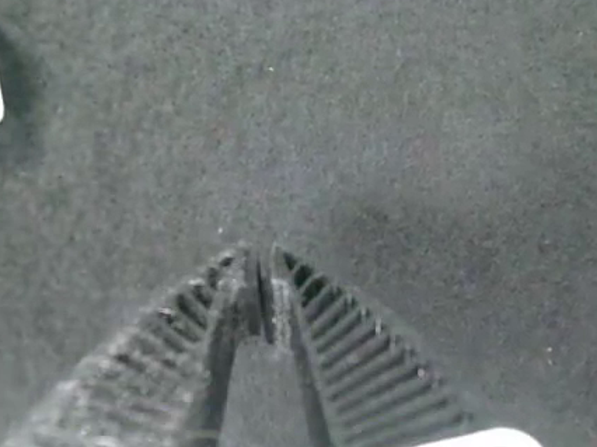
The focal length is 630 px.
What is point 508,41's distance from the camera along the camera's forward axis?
0.161 metres

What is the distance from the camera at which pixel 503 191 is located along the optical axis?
16.0 centimetres

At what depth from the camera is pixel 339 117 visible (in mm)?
160

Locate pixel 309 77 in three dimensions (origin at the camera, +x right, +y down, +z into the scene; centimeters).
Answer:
(0.3, -3.7, 16.0)

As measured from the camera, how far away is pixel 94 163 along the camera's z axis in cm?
15.9

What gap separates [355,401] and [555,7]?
121 millimetres

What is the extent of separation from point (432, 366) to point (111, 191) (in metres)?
0.095

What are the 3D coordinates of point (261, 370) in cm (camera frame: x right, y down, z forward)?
(-0.9, 3.6, 15.9)

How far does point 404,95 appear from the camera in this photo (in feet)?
0.527

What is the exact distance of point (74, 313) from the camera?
0.158 meters

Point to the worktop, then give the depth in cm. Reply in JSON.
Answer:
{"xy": [499, 62], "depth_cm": 16.1}

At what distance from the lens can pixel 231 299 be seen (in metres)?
0.118

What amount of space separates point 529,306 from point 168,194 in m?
0.094

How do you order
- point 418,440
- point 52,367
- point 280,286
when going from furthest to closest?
point 52,367 > point 280,286 > point 418,440

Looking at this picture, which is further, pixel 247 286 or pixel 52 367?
pixel 52 367

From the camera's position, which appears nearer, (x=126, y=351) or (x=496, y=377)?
(x=126, y=351)

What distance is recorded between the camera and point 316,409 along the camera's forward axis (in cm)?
9.9

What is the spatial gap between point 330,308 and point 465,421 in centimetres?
3.2
